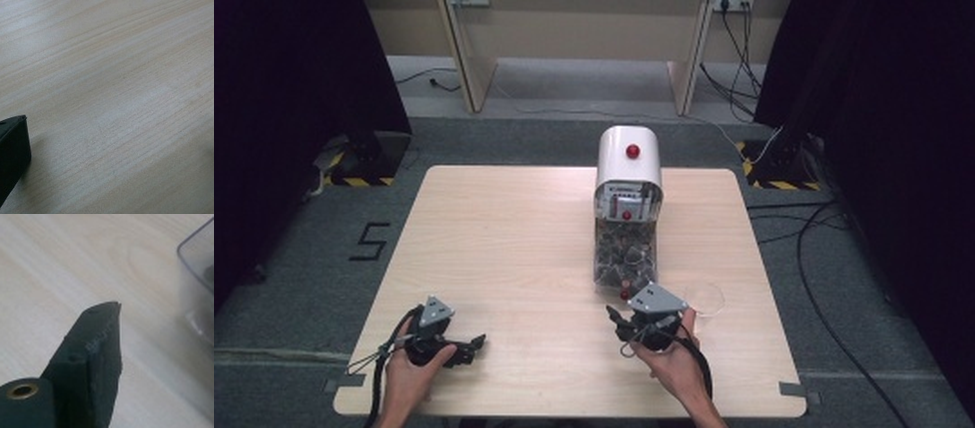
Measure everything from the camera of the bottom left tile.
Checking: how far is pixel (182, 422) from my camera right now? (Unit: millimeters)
about 172 mm
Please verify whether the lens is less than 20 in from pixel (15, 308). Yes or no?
yes
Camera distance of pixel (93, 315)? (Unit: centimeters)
about 9.6 cm
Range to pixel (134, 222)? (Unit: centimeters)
about 27.0 cm
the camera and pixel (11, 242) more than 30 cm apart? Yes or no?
no
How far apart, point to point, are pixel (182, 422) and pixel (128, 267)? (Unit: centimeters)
about 11.3 cm
